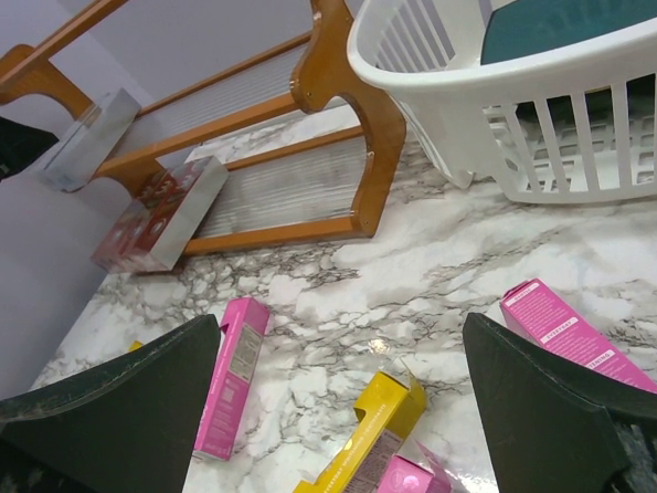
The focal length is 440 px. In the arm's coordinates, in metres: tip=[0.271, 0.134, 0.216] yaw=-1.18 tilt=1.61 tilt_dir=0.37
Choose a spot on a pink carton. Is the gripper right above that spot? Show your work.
Pink carton: pixel (244, 321)
Spot straight below the gripper: (497, 482)
Gap right in the image ≈ -0.212 m
Gap up in the image ≈ 0.178 m
Image right, in the arm's axes = (cos(yaw), sin(yaw)) = (cos(-1.18), sin(-1.18)) = (0.381, -0.925)
Image up, in the arm's axes = (-sin(yaw), cos(yaw)) = (0.925, 0.381)
Move = gap right · image right + gap up · image up = -0.212 · (0.381, -0.925) + 0.178 · (0.925, 0.381) = (0.084, 0.264) m
New position = tip + move = (0.271, 0.134) + (0.084, 0.264) = (0.355, 0.398) m
Distance to move = √(0.084² + 0.264²) = 0.277 m
Lined up (within 0.02 m)? 0.277 ≥ 0.02, so no
